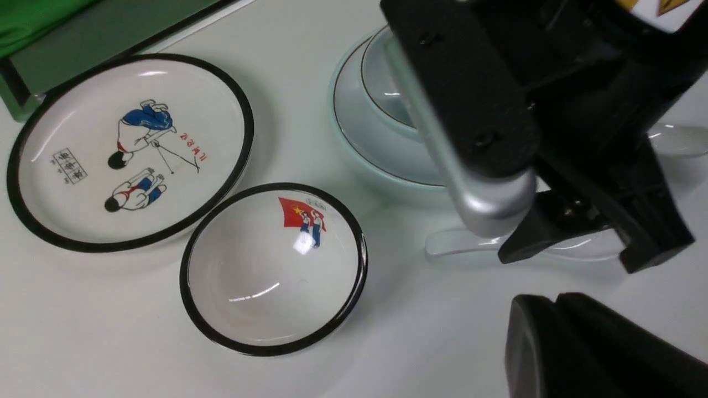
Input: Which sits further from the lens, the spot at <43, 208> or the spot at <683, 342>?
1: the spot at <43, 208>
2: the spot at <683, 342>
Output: 1
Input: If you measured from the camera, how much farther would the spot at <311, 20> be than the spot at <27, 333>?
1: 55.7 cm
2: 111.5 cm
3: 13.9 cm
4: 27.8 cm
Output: 3
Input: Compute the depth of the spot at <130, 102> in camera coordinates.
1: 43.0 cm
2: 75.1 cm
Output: 1
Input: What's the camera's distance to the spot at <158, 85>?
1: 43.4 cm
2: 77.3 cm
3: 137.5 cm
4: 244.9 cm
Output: 1
